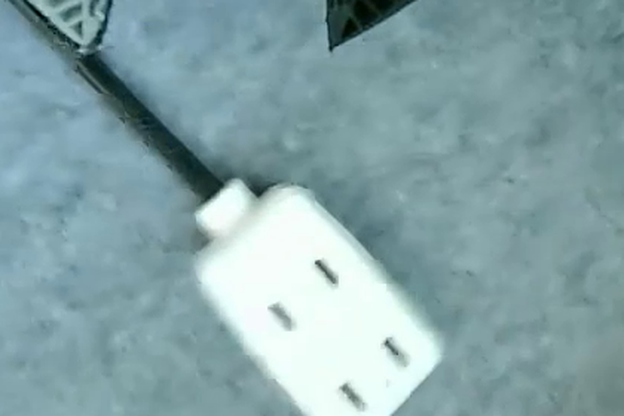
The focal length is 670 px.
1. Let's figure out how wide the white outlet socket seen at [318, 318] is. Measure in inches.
1.2
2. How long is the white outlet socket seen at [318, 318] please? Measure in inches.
2.3
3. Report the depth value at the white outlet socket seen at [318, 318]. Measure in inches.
5.3
